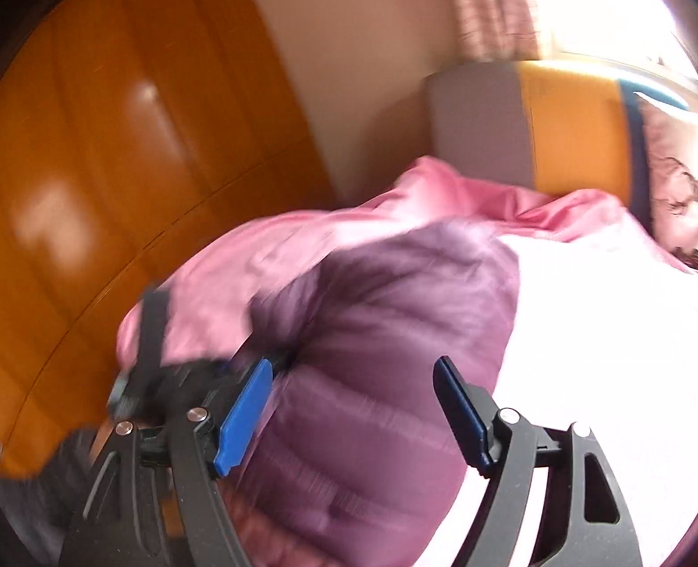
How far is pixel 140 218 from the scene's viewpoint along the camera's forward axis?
877 mm

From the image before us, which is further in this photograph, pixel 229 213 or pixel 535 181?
pixel 229 213

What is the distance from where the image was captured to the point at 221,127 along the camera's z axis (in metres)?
1.05

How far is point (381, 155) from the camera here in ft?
4.17

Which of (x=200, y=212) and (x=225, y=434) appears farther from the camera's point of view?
(x=200, y=212)

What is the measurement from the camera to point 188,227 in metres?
1.06

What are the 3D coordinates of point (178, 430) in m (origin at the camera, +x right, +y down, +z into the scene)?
(-0.052, 0.044, 0.062)

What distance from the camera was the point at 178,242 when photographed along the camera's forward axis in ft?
3.40

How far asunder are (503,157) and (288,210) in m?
1.10

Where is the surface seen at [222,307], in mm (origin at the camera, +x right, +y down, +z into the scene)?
(-273, 50, 545)

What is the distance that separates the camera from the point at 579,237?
566 mm

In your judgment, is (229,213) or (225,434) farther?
(229,213)

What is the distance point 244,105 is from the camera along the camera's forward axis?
1.09m

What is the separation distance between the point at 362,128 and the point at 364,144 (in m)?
0.09

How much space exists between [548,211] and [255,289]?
845 mm

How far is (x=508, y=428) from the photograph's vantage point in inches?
2.60

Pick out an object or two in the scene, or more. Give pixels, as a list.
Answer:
- jacket (394, 305)

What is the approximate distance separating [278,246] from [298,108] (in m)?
1.11
